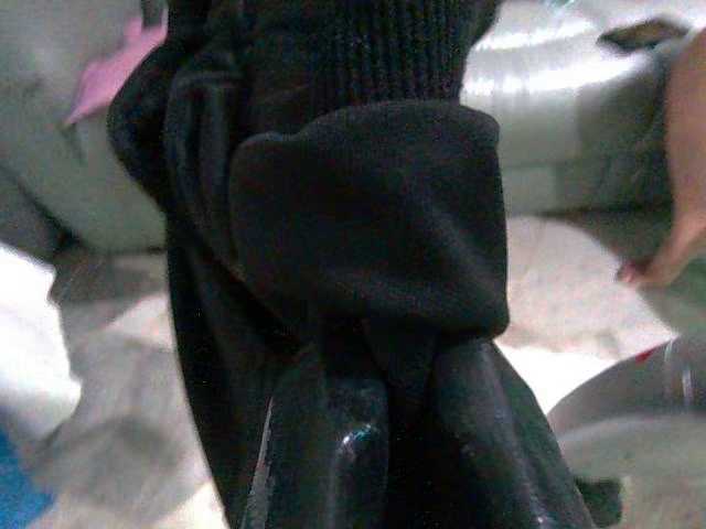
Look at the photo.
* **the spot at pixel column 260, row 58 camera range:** 94 mm
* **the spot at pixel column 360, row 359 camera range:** 63 mm
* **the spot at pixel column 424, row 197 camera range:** 60 mm
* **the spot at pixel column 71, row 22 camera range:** 879 mm
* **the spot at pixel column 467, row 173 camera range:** 62 mm
